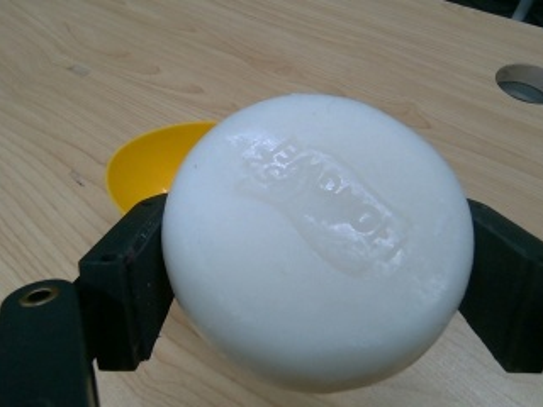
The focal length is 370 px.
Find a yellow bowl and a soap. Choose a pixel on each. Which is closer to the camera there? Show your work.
Yellow bowl: at (145, 161), depth ≈ 19.1 cm
Soap: at (318, 234), depth ≈ 7.0 cm
Compare the depths: 7.0 < 19.1
Closer to the camera: soap
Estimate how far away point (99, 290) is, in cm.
6.7
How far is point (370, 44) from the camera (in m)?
0.322
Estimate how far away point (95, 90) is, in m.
0.300
